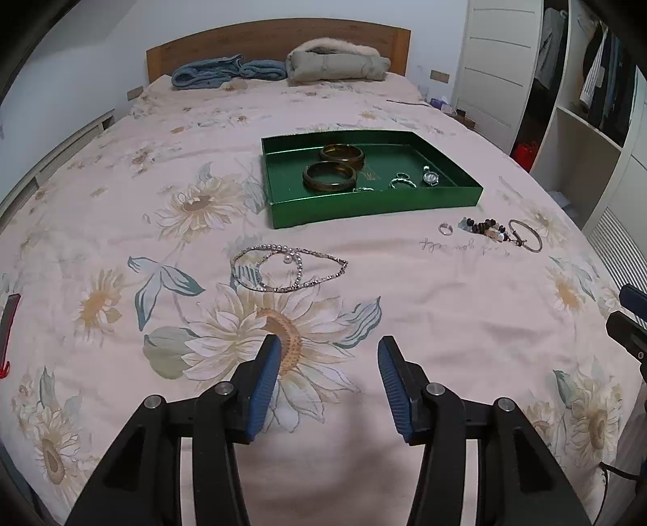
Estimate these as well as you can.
Subtracting the depth of the green tray @ x=375, y=204 from that of the watch @ x=429, y=177 gives 2.6 in.
Along the camera's viewing axis, the grey fur-trimmed coat @ x=335, y=65 is 35.8 in out.
The camera depth at the spot at pixel x=379, y=318 is 7.7 in.
The 3D distance between the spot at pixel x=317, y=408 and the green tray @ x=375, y=204 comes to 8.6 in.
